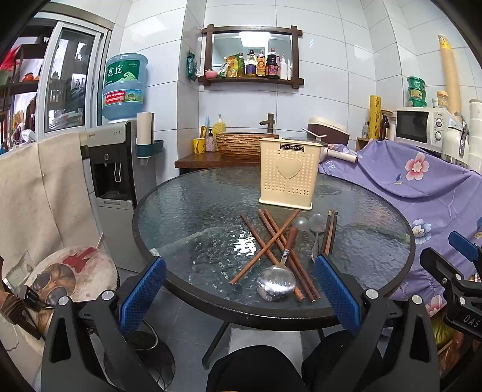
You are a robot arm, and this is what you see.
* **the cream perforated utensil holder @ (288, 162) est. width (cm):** 12.9
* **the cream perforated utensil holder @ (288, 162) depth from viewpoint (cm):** 39.4
